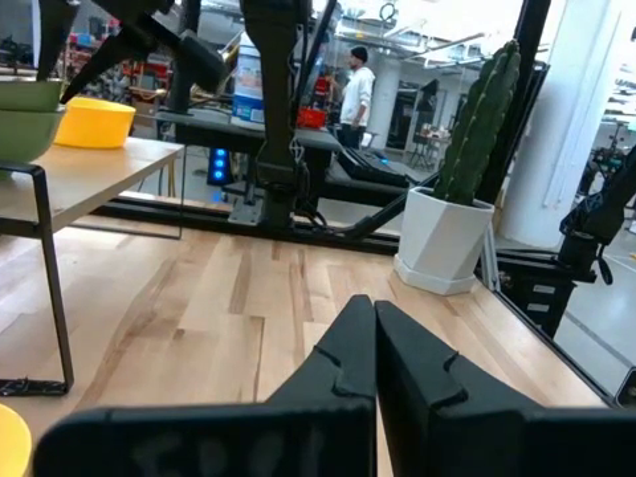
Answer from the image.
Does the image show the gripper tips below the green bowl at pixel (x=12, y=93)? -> yes
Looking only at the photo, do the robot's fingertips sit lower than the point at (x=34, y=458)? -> no
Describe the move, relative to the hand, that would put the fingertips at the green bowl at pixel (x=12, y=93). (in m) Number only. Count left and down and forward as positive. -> (+0.248, -0.052, +0.229)
